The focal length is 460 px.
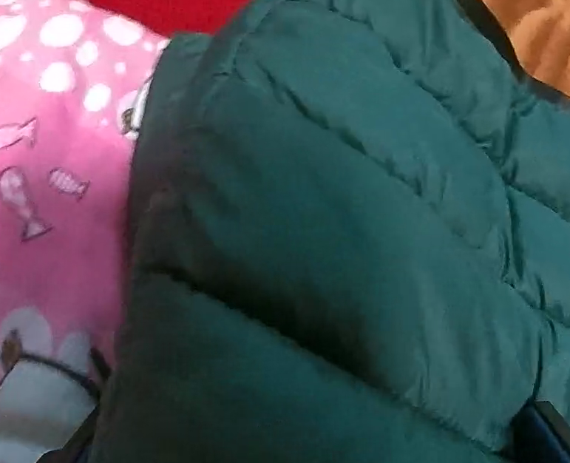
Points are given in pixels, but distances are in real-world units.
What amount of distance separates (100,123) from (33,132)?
0.027m

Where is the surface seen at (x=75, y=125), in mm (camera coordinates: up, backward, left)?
(37, -142, 72)

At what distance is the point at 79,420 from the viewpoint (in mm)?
94

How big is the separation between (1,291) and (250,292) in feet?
0.232

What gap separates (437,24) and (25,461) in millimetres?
151

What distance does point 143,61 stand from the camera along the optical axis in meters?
0.172

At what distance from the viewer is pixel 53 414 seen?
3.58 inches

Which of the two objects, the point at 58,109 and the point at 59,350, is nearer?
the point at 59,350

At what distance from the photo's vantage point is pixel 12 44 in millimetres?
138

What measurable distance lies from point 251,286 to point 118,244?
73mm

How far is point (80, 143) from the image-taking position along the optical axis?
5.56 inches

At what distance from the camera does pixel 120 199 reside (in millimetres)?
141

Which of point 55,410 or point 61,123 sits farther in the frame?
point 61,123

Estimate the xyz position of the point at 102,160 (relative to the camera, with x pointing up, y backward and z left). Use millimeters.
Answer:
(25, -144, 61)

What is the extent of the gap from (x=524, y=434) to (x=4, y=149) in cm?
16.3

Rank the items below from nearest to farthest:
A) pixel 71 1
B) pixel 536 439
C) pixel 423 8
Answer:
pixel 536 439 < pixel 423 8 < pixel 71 1

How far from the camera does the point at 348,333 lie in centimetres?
7.5

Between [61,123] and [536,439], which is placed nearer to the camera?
[536,439]

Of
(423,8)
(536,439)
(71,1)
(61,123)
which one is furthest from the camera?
(71,1)

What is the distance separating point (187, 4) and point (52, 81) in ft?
0.271

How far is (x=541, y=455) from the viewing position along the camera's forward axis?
0.082 m

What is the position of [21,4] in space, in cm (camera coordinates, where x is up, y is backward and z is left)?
(9.7, -15.0, 11.0)

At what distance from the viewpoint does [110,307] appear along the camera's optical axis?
0.380ft
